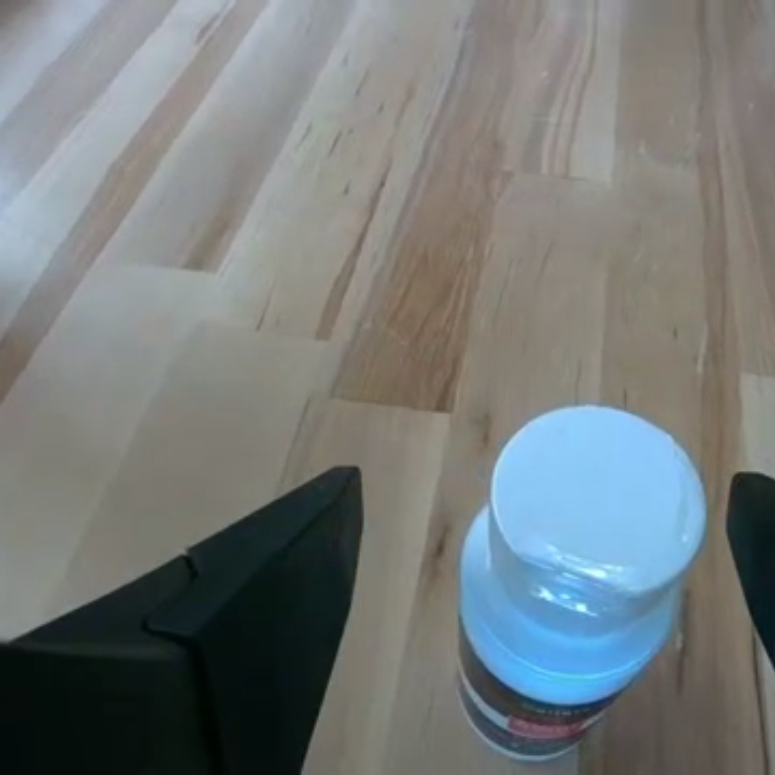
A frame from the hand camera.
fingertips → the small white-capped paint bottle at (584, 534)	0.025 metres.
